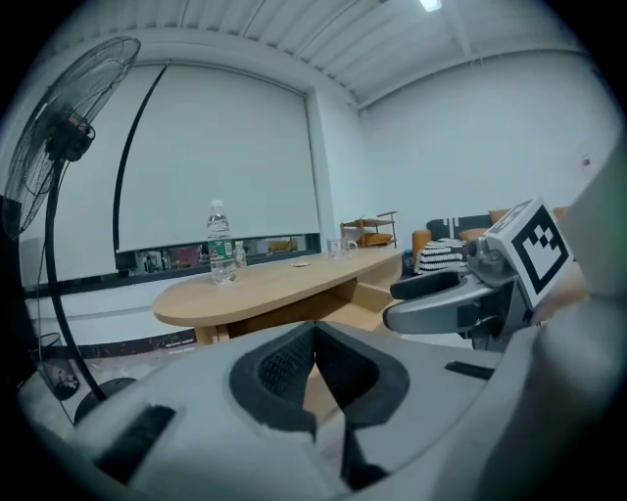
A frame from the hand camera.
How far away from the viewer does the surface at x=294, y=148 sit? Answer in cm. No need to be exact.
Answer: ~141 cm
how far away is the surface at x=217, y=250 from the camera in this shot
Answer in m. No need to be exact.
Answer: ~0.34 m
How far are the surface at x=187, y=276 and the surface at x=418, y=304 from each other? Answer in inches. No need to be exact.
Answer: ~51 in
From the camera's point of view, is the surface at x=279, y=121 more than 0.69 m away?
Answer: Yes
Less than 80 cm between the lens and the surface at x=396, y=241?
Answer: No
